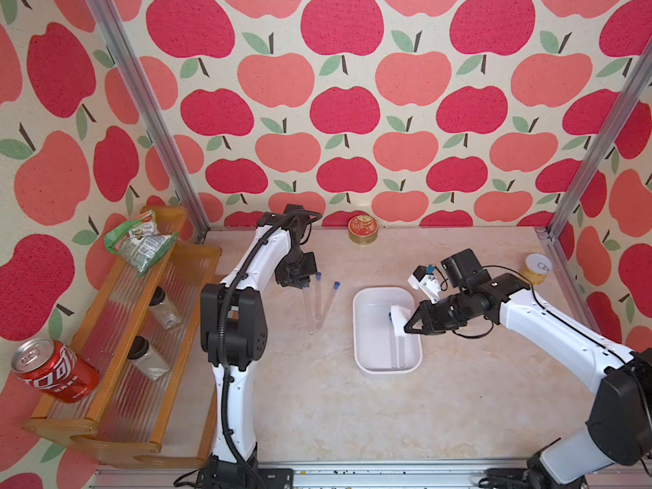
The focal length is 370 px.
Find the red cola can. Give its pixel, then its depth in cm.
(52, 366), 51.6 cm
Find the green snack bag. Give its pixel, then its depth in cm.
(138, 241), 74.4 cm
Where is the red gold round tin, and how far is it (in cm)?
(363, 229), 117.7 cm
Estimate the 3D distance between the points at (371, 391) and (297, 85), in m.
0.774
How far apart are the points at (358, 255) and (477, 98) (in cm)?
55.1
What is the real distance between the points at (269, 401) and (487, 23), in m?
1.002
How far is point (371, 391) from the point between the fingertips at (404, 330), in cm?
19.0
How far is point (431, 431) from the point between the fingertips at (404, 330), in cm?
24.0
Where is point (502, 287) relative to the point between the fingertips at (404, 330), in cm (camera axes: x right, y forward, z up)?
13.9, -20.0, 10.9
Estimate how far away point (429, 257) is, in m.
1.150
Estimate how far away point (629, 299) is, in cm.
92.4
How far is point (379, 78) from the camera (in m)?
0.914
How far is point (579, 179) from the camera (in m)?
1.083
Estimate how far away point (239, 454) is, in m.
0.639
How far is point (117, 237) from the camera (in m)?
0.773
